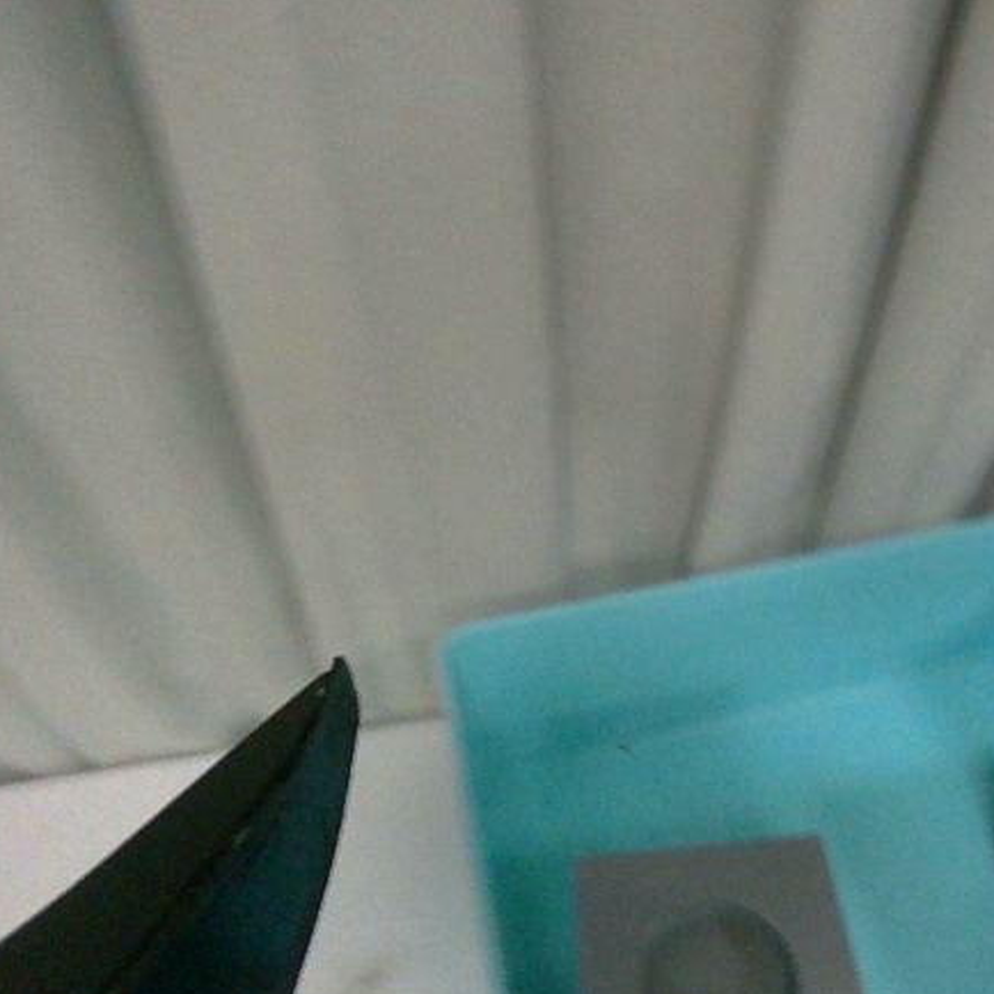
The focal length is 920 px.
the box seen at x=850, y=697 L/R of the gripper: right
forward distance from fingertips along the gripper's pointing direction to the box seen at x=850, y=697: 27 cm
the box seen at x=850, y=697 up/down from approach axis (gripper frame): down by 26 cm
